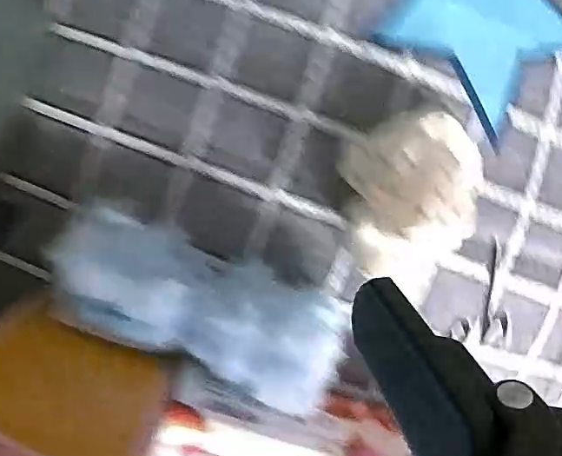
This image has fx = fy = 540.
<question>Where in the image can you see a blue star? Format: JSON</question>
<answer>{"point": [480, 9]}</answer>
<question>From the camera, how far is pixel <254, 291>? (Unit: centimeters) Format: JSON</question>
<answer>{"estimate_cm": 21.4}</answer>
